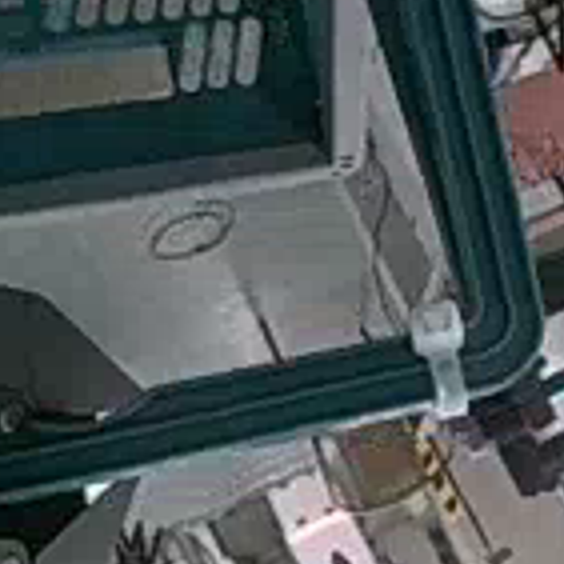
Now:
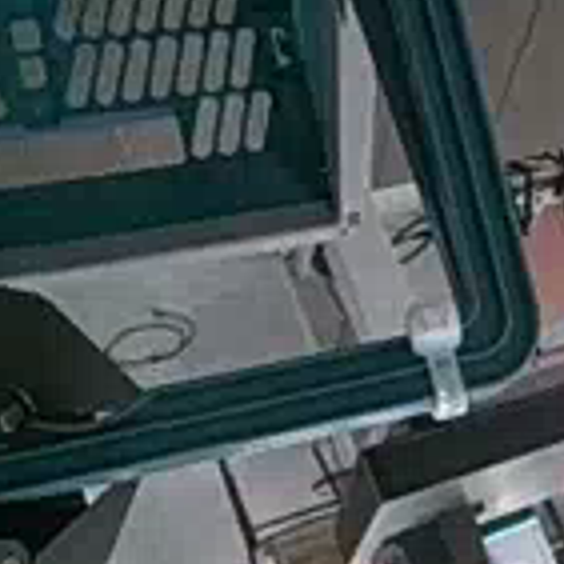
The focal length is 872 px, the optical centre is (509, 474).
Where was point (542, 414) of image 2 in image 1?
out of view
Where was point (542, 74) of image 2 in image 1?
out of view
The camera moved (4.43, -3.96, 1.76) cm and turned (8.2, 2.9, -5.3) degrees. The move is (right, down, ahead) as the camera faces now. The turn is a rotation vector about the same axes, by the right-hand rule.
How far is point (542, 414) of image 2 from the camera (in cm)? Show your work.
Match in image 1: out of view, so can't triangulate
Depth by eye ≈ 153.7 cm
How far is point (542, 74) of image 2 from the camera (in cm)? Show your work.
Match in image 1: out of view, so can't triangulate
Depth by eye ≈ 58.2 cm
